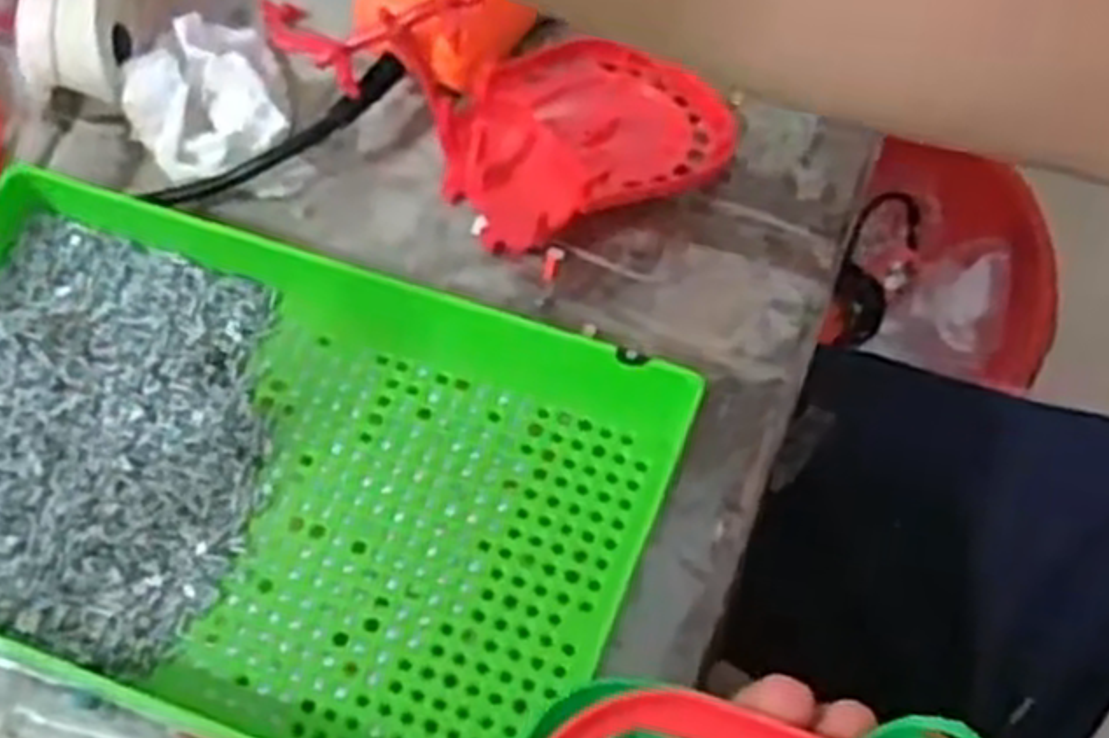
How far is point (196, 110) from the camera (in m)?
0.463
